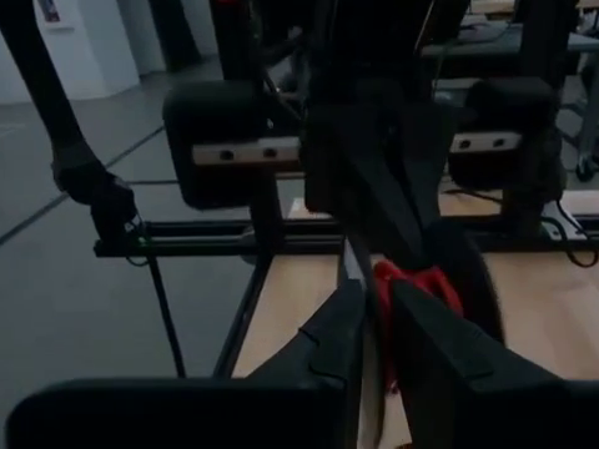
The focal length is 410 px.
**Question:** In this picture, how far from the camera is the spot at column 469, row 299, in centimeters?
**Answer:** 12.7 centimeters

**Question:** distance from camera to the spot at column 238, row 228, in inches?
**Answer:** 25.4 inches

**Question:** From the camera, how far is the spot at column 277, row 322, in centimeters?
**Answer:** 48.3 centimeters

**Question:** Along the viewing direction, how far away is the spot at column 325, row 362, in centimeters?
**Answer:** 6.2 centimeters

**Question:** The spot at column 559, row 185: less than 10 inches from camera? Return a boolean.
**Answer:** false

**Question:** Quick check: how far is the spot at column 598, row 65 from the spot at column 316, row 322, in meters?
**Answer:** 2.806 meters

